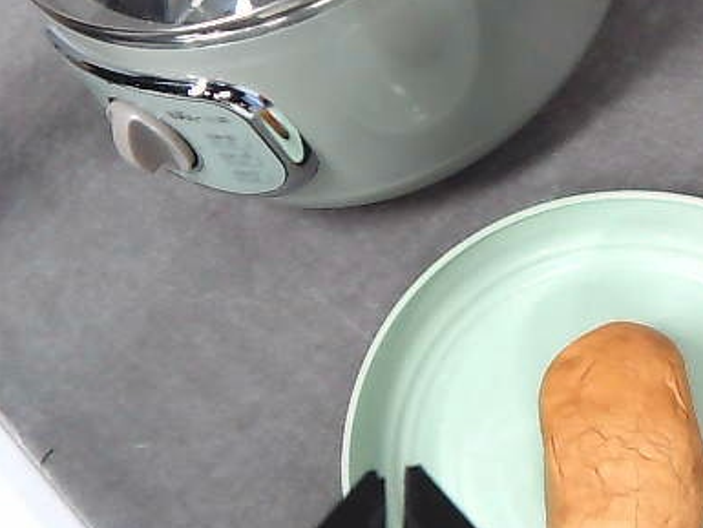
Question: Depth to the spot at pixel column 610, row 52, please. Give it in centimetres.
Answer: around 38 centimetres

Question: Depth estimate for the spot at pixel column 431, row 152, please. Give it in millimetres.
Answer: around 335 millimetres

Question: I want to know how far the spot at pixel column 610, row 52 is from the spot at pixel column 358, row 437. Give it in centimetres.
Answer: around 21 centimetres

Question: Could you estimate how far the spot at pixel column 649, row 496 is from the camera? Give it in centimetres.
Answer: around 25 centimetres

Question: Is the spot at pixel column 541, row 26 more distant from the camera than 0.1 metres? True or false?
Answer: true

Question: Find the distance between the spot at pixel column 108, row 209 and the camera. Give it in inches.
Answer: around 18 inches

